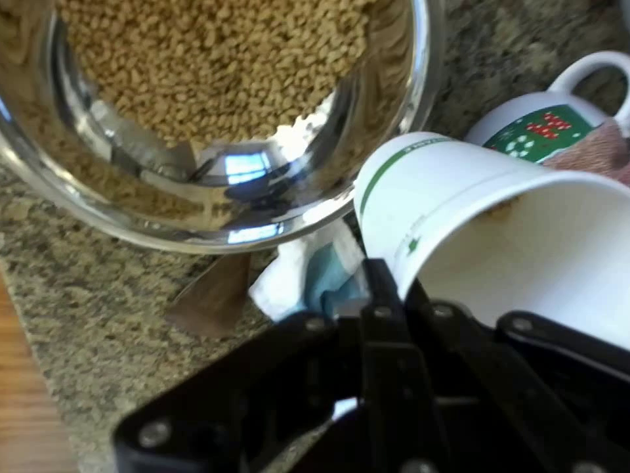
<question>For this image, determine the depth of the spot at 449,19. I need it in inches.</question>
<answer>I'd say 12.5 inches.</answer>
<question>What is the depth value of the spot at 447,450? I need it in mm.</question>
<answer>Close to 74 millimeters.</answer>
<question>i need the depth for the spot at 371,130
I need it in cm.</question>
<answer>About 30.1 centimeters from the camera.</answer>
